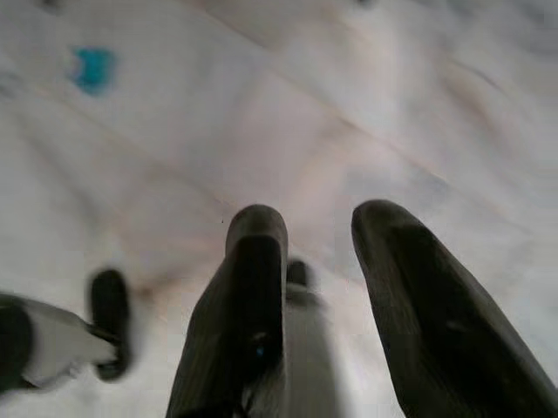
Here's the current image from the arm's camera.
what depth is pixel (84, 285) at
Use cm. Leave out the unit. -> 62.9
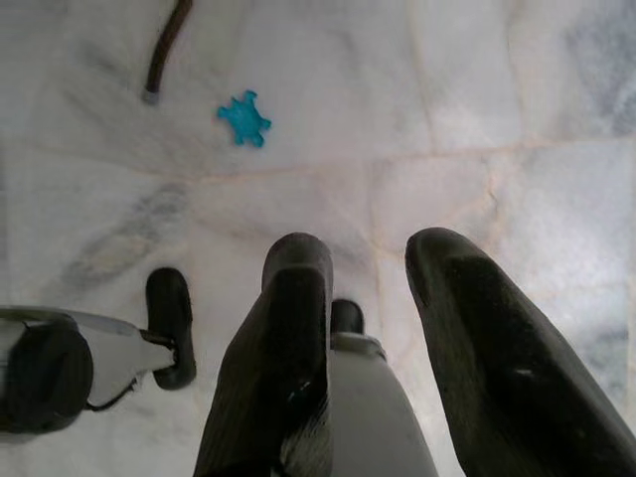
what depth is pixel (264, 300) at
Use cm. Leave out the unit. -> 7.2
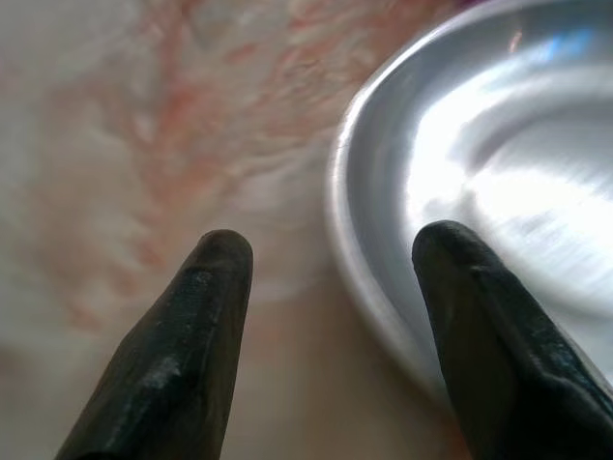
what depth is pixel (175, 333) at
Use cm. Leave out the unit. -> 6.0
